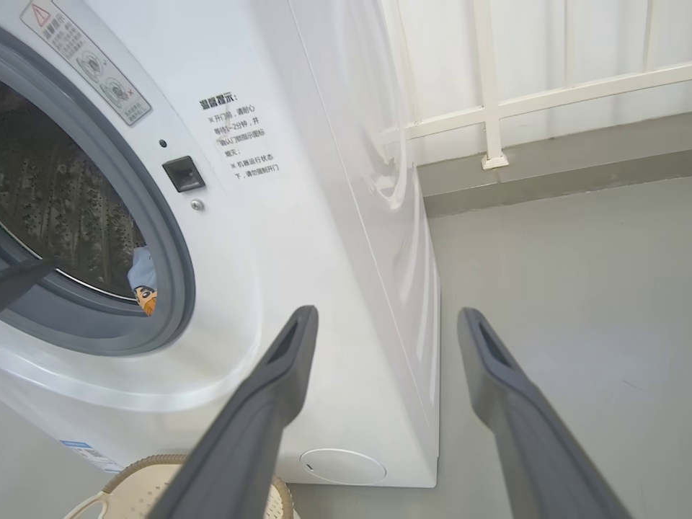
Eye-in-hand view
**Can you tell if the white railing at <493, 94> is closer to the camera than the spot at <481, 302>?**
nope

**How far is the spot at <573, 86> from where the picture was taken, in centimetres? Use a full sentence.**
Seen from the camera, the spot at <573, 86> lies at a depth of 82.9 cm.

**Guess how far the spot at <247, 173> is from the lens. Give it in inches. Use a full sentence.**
Looking through the camera, the spot at <247, 173> is about 8.5 in away.

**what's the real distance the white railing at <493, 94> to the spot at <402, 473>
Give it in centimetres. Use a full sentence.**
The real-world distance between the white railing at <493, 94> and the spot at <402, 473> is approximately 85.4 cm.

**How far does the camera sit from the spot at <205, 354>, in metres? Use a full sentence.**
The spot at <205, 354> appears at a camera distance of 0.365 m.

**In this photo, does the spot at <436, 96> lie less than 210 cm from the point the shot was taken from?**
yep

